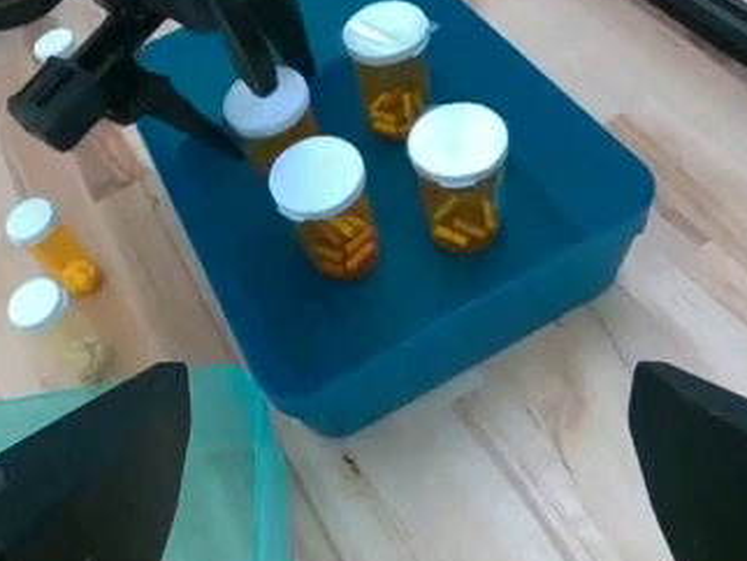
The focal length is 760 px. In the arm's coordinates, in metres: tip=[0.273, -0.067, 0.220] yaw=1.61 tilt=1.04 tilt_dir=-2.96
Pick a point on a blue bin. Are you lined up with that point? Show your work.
Blue bin: at (555, 265)
Spot straight below the gripper: below the image
Error right in the image ≈ 0.041 m
Error up in the image ≈ 0.133 m
Image right, in the arm's axes = (cos(yaw), sin(yaw)) = (cos(1.61), sin(1.61)) = (-0.039, 0.999)
Image up, in the arm's axes = (-sin(yaw), cos(yaw)) = (-0.999, -0.039)
Move = error right * image right + error up * image up = 0.041 * (-0.039, 0.999) + 0.133 * (-0.999, -0.039) = (-0.134, 0.036) m
Target = tip + move = (0.273, -0.067) + (-0.134, 0.036) = (0.139, -0.031) m
Length of the move = sqrt((-0.134)^2 + 0.036^2) = 0.139 m
Lined up (within 0.02 m)? 0.139 >= 0.02, so no
